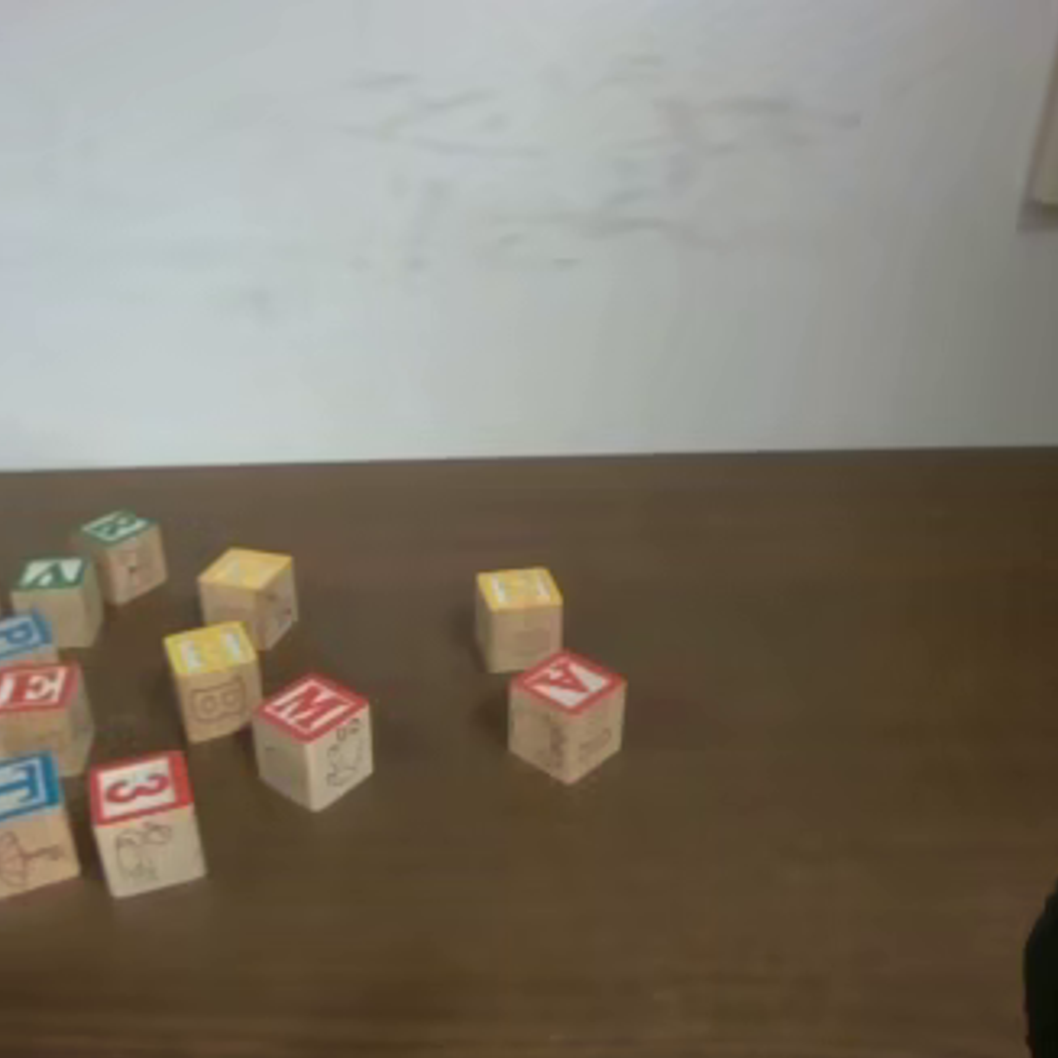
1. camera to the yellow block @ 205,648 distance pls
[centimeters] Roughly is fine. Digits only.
40
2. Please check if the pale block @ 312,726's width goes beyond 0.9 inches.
Yes
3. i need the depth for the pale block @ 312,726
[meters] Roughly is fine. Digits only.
0.36
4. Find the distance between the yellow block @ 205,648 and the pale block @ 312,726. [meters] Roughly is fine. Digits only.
0.07
